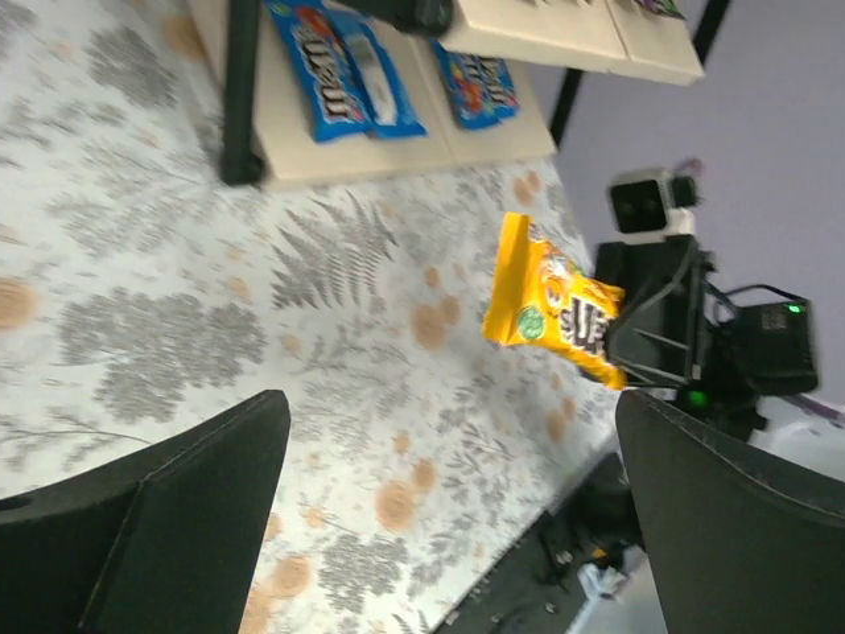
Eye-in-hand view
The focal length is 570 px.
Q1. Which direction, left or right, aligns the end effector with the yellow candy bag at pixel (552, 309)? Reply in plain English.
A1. To grasp the yellow candy bag at pixel (552, 309), the jaws have to slide right.

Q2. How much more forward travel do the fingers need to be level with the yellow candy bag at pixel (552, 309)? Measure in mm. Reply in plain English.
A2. Along the tool axis, the yellow candy bag at pixel (552, 309) sits beyond the tool tip by 98 mm.

